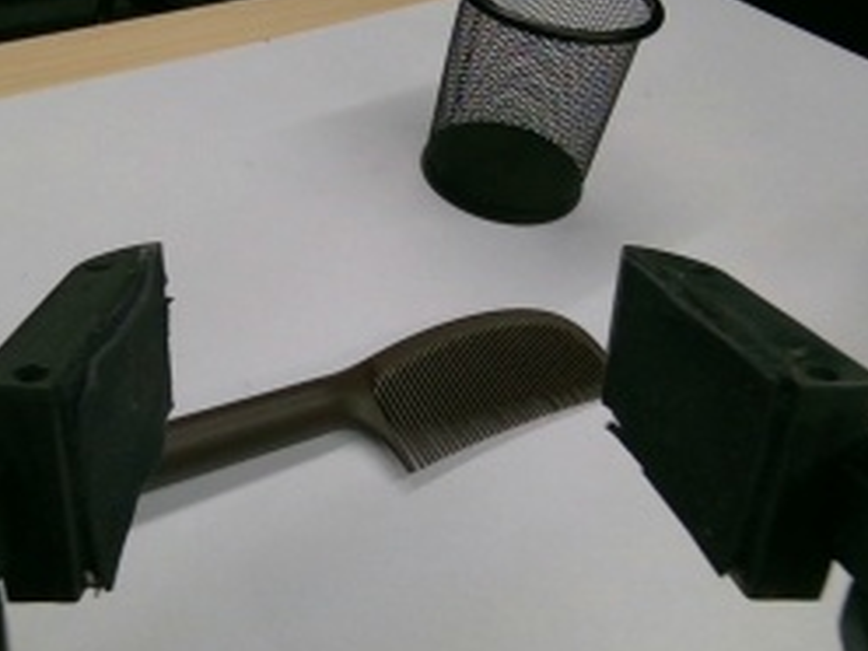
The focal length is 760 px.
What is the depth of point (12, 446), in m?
0.07
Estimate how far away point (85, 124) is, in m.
0.39
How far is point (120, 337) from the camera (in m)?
0.08
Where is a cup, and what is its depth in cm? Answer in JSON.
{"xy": [530, 124], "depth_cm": 32.8}
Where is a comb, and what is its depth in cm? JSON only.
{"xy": [498, 365], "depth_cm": 28.8}
